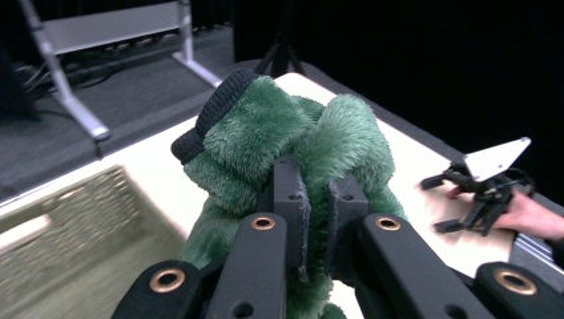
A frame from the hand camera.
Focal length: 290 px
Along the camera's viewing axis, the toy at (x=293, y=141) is 4.6 inches out.
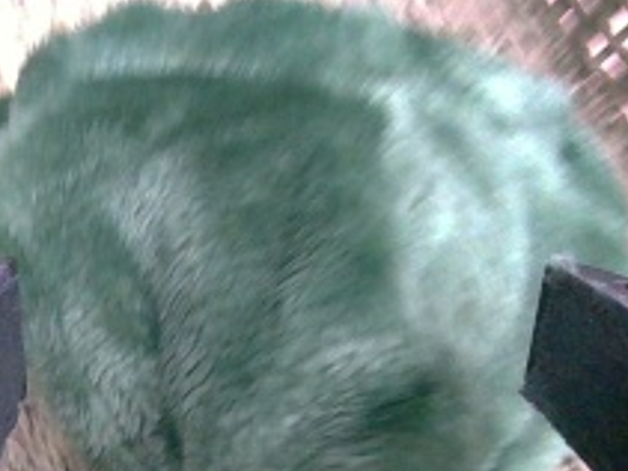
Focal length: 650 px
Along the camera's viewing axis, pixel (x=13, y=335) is 3.5 inches out.
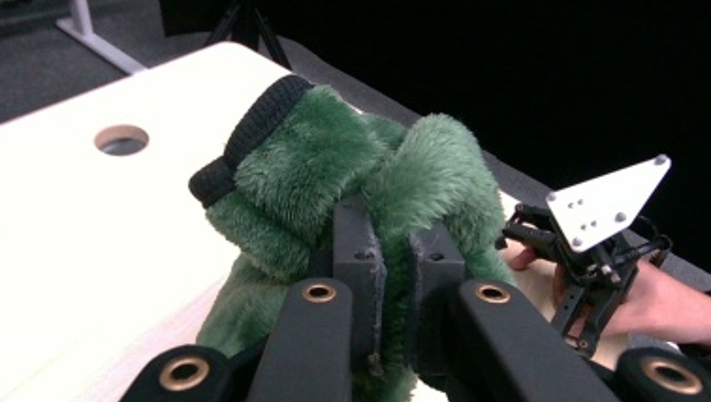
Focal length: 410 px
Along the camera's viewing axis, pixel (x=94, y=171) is 14.4 inches out.
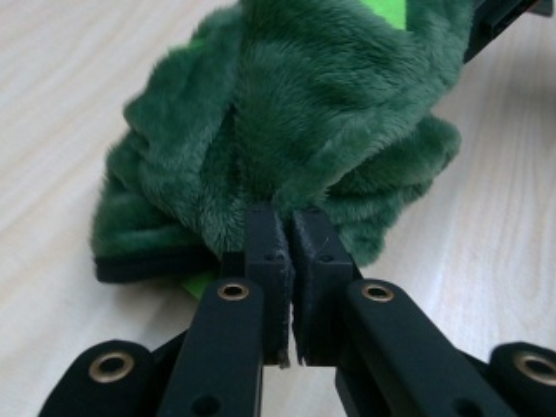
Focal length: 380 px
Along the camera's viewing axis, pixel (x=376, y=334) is 2.5 inches out.
